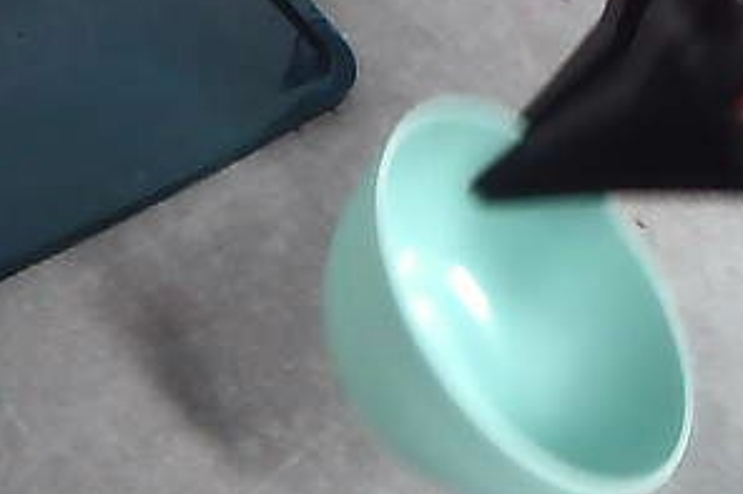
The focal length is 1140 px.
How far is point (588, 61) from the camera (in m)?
0.359
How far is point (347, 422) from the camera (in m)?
0.421
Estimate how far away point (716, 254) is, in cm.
57.0
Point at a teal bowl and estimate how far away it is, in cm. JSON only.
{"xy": [505, 334], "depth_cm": 39.5}
